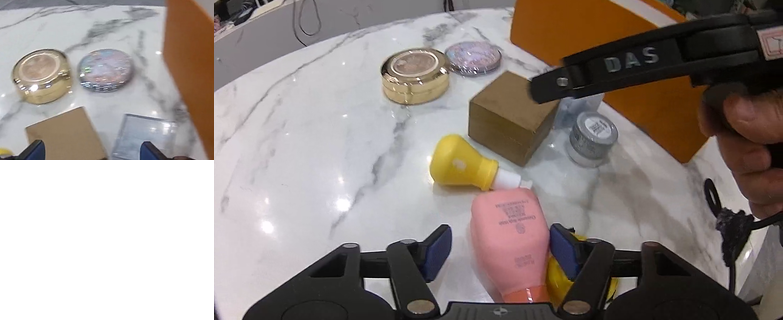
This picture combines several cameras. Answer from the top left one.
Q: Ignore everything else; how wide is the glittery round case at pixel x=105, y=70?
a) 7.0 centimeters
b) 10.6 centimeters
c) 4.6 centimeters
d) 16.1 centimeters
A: a) 7.0 centimeters
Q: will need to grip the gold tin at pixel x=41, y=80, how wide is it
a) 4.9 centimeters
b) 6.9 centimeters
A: b) 6.9 centimeters
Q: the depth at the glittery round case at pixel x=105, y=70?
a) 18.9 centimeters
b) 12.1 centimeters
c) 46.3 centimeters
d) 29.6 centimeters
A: d) 29.6 centimeters
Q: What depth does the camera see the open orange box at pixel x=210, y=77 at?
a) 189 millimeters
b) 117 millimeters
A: a) 189 millimeters
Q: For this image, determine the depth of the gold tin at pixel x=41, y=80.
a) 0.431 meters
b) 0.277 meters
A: b) 0.277 meters
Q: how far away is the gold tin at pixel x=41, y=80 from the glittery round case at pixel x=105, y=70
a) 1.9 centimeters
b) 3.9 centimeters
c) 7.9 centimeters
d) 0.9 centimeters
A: c) 7.9 centimeters
